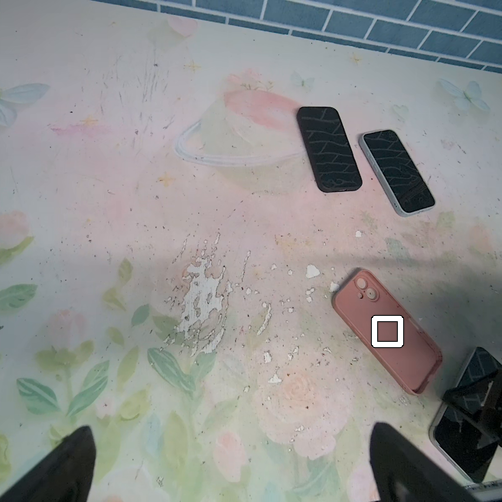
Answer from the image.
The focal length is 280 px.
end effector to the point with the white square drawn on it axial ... 23.4 centimetres.
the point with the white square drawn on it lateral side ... Right.
